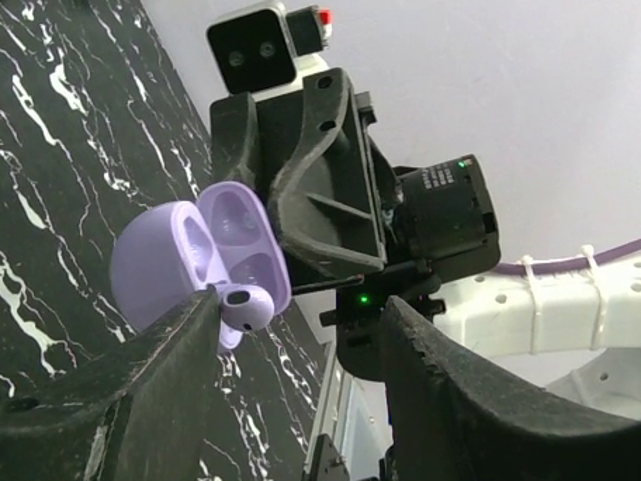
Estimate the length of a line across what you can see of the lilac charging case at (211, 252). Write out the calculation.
Actual span ~ 5.0 cm
Edges: (112, 265), (278, 244)
Apparent span = sqrt((278 - 112)**2 + (265 - 244)**2) = 167 px
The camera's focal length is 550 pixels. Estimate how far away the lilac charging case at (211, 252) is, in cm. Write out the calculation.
Depth = focal length * actual span / apparent span = 550 * 5.0 / 167 = 16.5 cm
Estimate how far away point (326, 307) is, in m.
0.776
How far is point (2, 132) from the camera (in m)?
0.343
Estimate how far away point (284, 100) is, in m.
0.279
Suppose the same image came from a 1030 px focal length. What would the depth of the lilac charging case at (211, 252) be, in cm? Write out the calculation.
Depth = focal length * actual span / apparent span = 1030 * 5.0 / 167 = 30.8 cm
